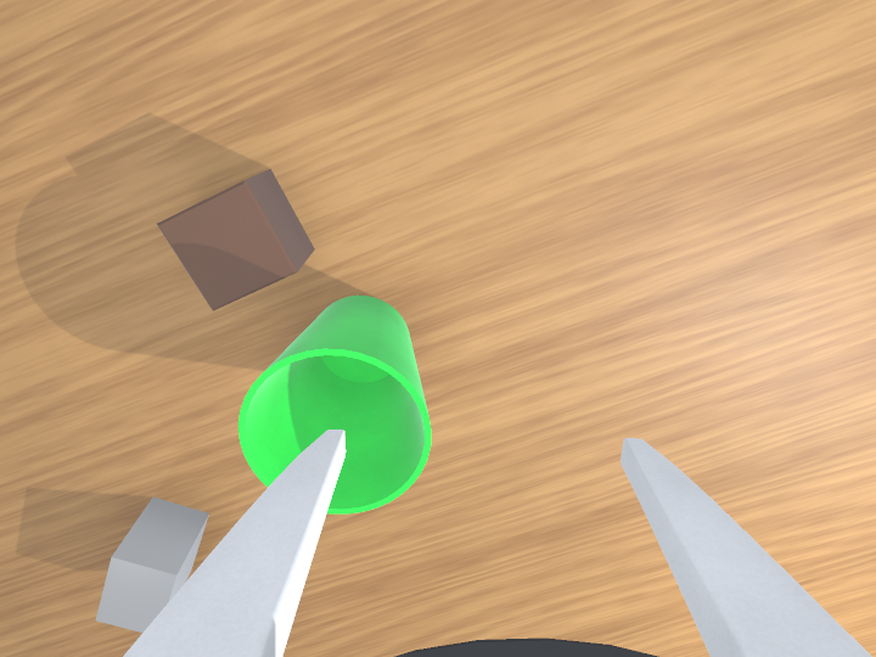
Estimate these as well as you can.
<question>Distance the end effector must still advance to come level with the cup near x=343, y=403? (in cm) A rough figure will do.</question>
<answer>About 17 centimetres.</answer>
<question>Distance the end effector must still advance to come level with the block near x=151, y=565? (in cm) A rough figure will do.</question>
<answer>About 14 centimetres.</answer>
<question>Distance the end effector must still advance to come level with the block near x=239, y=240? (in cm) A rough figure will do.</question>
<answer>About 14 centimetres.</answer>
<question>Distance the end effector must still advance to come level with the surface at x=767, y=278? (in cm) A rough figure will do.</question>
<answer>About 20 centimetres.</answer>
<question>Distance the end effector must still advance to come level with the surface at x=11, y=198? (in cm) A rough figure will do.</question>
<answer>About 18 centimetres.</answer>
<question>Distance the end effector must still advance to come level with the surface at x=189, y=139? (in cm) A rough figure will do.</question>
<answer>About 19 centimetres.</answer>
